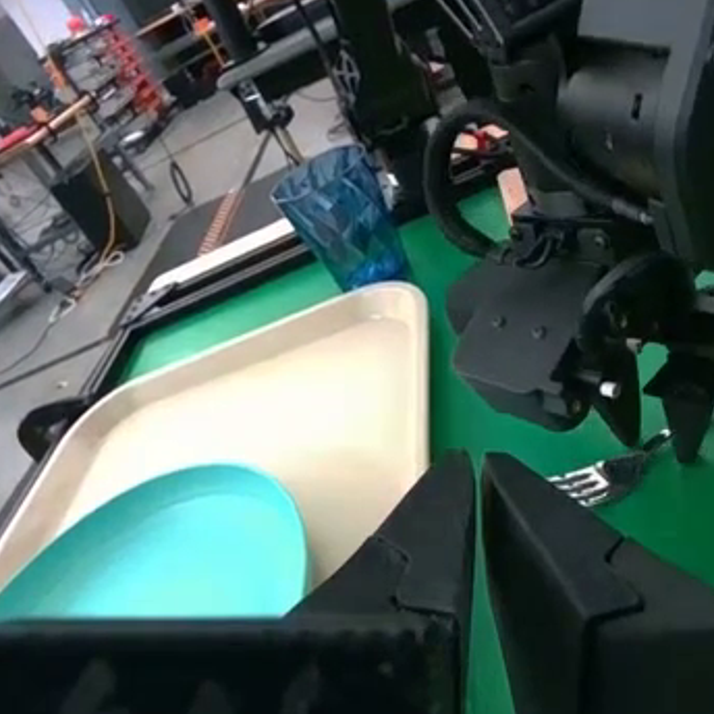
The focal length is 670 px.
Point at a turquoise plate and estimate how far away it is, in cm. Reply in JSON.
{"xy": [187, 551], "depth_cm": 42.6}
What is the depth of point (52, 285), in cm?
441.3
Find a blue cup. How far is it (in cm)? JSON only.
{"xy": [331, 202], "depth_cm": 54.4}
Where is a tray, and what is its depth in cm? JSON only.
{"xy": [297, 403], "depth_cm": 51.7}
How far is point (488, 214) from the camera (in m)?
0.617
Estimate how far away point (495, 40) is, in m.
0.191
